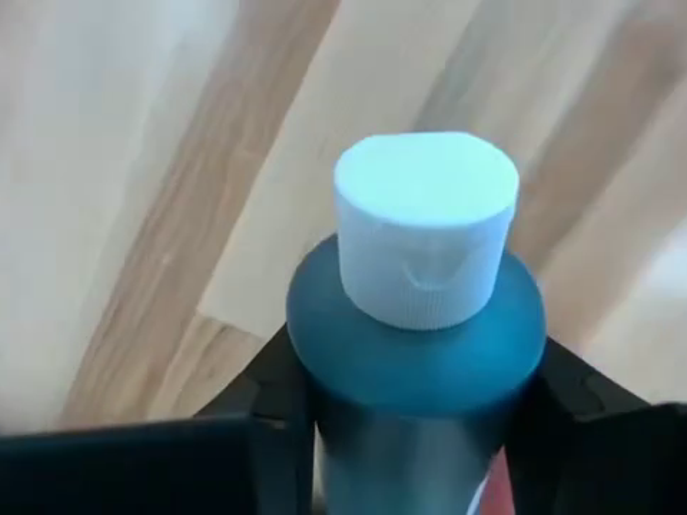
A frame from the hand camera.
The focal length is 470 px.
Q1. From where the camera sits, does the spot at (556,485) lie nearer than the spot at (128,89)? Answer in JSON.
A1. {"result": true}

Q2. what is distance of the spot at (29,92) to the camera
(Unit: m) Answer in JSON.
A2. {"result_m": 0.166}

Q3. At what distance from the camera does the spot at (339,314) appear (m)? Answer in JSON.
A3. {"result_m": 0.079}

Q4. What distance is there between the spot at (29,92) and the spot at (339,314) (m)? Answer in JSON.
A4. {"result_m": 0.156}

